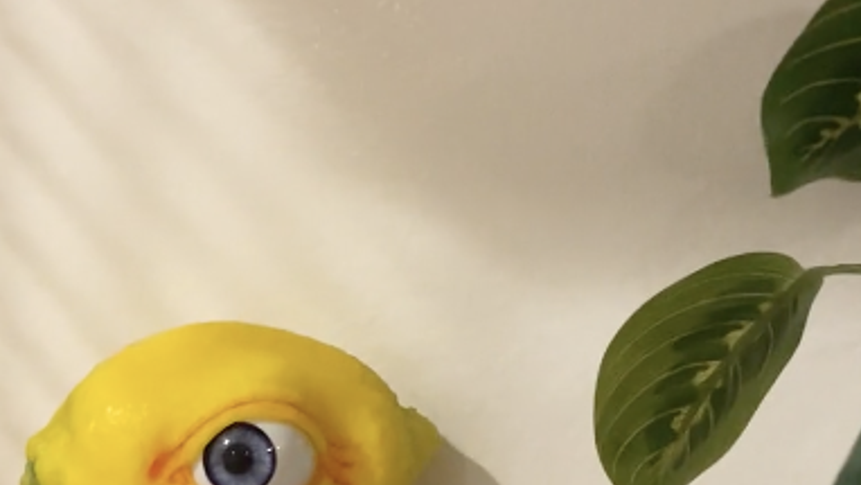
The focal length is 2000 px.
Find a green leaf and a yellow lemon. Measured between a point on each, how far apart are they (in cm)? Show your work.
Green leaf: at (697, 371), depth ≈ 40.4 cm
Yellow lemon: at (226, 463), depth ≈ 46.7 cm
Gap in the image plane ≈ 9.9 cm
Depth gap = 46.7 - 40.4 = 6.3 cm
Distance = √(gap in the image plane² + depth gap²) = √(9.9² + 6.3²) = 11.7 cm
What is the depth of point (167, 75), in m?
0.529
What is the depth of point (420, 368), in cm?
51.8
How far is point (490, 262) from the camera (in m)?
0.513
